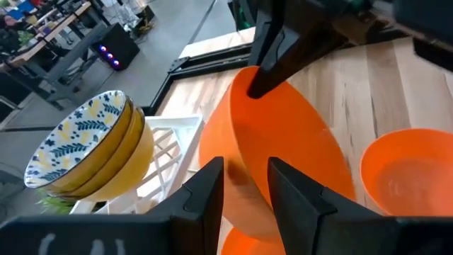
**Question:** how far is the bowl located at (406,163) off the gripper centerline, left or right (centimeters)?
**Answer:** right: 21.8

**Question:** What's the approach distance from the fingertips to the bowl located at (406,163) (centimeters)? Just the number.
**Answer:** 16.2

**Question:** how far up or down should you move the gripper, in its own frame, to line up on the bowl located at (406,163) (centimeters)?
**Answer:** down: 8.5

